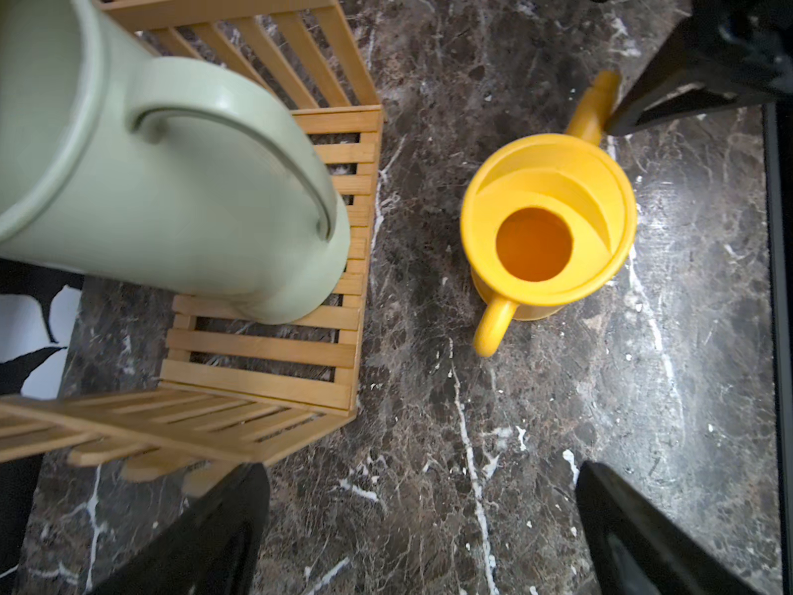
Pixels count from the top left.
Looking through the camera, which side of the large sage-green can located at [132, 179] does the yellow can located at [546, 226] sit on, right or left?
right
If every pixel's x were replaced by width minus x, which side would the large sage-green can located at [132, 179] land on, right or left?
right
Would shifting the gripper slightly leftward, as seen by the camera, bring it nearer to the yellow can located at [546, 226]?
no
